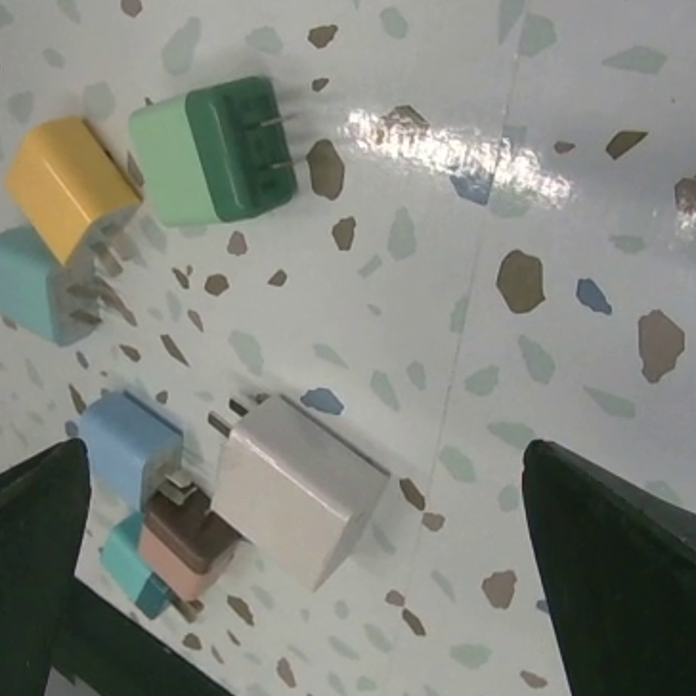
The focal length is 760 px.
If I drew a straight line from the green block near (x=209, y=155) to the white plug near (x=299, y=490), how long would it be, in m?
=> 0.120 m or so.
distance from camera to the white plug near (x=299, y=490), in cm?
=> The camera is 27.1 cm from the white plug near (x=299, y=490).
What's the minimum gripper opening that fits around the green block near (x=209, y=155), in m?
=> 0.049 m or so.
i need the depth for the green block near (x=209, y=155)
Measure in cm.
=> About 22.9 cm from the camera.
